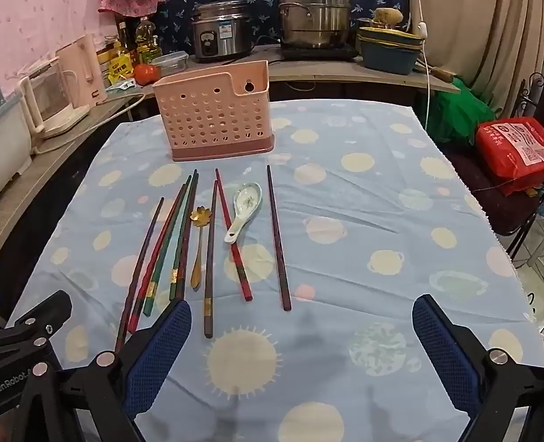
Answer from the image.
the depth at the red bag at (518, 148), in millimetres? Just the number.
660
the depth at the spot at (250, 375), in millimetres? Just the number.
205
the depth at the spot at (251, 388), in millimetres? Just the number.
197
